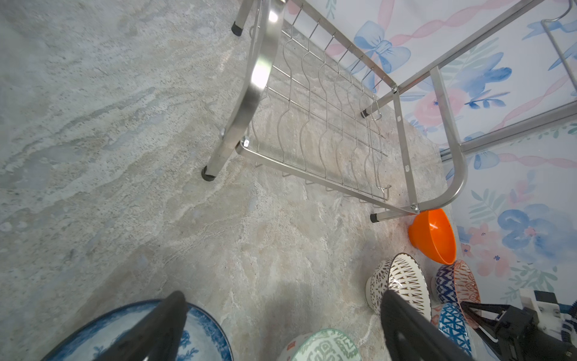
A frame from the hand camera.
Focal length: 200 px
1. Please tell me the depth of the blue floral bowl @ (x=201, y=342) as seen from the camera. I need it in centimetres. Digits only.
18.4
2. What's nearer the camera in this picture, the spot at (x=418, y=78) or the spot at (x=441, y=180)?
spot at (x=418, y=78)
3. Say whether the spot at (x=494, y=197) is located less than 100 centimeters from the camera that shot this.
yes
